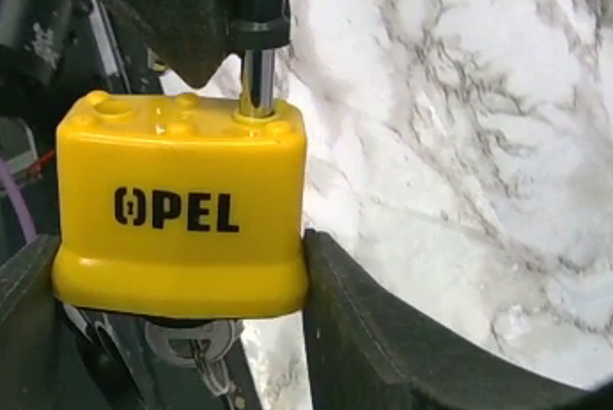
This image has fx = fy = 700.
* **the yellow padlock separation from fingertips:** 0.029 m
